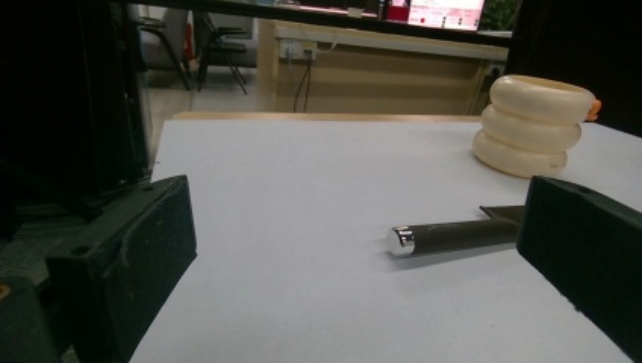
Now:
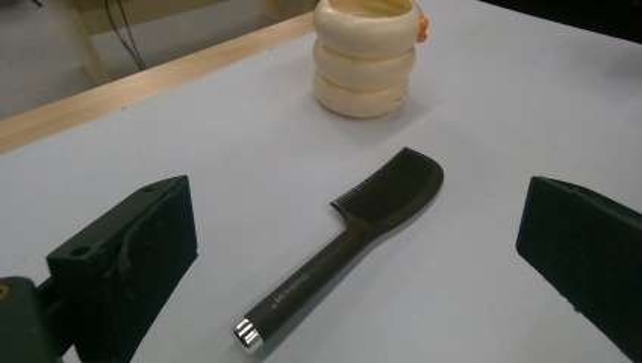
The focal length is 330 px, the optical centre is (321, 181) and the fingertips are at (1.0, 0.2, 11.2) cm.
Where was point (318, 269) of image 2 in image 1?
[467, 227]
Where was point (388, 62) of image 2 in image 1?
[553, 129]
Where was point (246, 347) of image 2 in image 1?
[400, 245]
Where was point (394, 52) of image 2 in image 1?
[562, 119]
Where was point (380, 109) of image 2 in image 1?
[535, 170]
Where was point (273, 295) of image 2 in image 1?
[429, 225]
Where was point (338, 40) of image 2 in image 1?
[512, 100]
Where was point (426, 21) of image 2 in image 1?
[598, 104]
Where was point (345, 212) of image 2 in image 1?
[493, 213]
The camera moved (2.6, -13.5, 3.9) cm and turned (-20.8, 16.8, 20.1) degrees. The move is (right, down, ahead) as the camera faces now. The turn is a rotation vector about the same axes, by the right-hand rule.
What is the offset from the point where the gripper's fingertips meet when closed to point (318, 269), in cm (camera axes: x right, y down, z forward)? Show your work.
Same point in image 1: (467, 227)
Lens distortion: small
With the camera's turn undone = (467, 227) rotated by (20.8, -16.8, -20.1) degrees = (352, 74)
Disparity in y = 74 − 269 = -195 px
Pixels from centre = 74 − 181 = -107 px
Depth = (focal length × move down − pixels from centre × move ahead) / disparity = (330 × (-13.5) − (-107) × 3.9) / (-195) = (-4455 − (-417.3)) / (-195) = -4037.7 / (-195) = 20.7 cm
Right of the camera = (x − centre x) × depth / focal length = (318 − 321) × 20.7 / 330 = -0.2 cm
Down from the camera = (y − centre y) × depth / focal length = (269 − 181) × 20.7 / 330 = 5.5 cm
Offset = (right, down, depth) − fingertips = (-0.2, 5.5, 20.7) − (1.0, 0.2, 11.2) = (-1.2, 5.3, 9.5) cm
Is that point where the fingertips would close? no
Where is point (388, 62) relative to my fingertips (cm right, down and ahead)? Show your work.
Same point in image 1: (553, 129)
Lens distortion: small
With the camera's turn undone = (553, 129) rotated by (20.8, -16.8, -20.1) degrees = (405, -54)
Disparity in y = -54 − 62 = -116 px
Pixels from centre = -54 − 181 = -235 px
Depth = (focal length × move down − pixels from centre × move ahead) / disparity = (330 × (-13.5) − (-235) × 3.9) / (-116) = (-4455 − (-916.5)) / (-116) = -3538.5 / (-116) = 30.5 cm
Right of the camera = (x − centre x) × depth / focal length = (388 − 321) × 30.5 / 330 = 6.2 cm
Down from the camera = (y − centre y) × depth / focal length = (62 − 181) × 30.5 / 330 = -11.0 cm
Offset = (right, down, depth) − fingertips = (6.2, -11.0, 30.5) − (1.0, 0.2, 11.2) = (5.2, -11.2, 19.3) cm
Is that point where the fingertips would close? no
